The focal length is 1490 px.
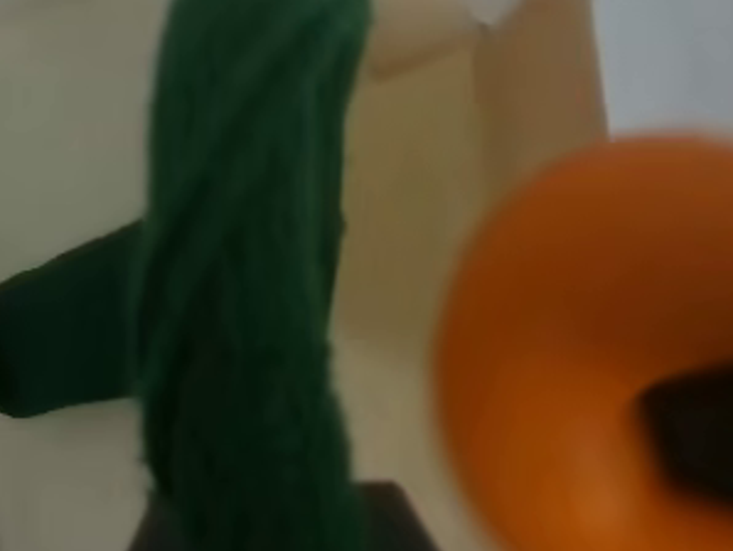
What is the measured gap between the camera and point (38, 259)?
1.545 ft

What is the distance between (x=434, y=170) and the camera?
1.659 ft

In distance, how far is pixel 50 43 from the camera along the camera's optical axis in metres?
0.49

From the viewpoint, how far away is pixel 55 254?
18.45 inches

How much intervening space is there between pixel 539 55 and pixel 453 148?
0.04m

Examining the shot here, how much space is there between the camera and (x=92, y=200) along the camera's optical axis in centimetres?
47.3

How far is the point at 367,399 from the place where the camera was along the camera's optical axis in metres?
0.48

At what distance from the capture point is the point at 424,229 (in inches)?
19.61

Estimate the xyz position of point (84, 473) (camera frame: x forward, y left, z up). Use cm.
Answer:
(46.7, 8.8, -6.2)

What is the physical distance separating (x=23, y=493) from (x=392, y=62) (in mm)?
189

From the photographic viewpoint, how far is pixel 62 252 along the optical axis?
18.44 inches

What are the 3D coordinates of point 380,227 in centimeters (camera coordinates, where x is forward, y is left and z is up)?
(49.8, -0.5, 1.6)

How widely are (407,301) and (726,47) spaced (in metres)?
0.16

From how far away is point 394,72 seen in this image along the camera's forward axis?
1.690 ft

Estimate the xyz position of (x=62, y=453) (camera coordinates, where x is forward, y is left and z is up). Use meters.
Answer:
(0.467, 0.095, -0.056)
